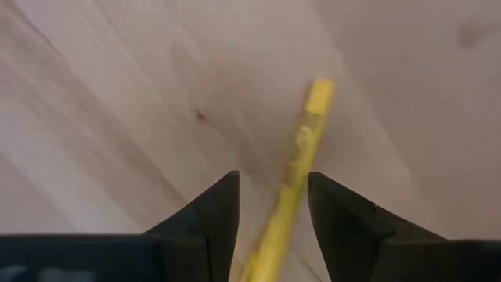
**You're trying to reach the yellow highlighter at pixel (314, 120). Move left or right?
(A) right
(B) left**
(A)

